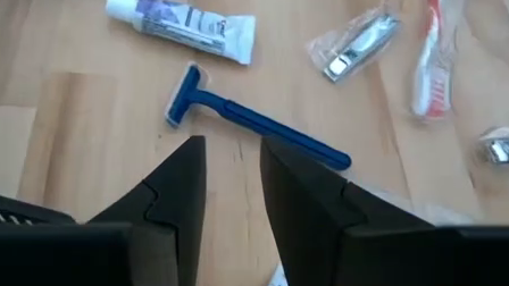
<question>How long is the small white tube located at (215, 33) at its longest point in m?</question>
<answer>0.100 meters</answer>
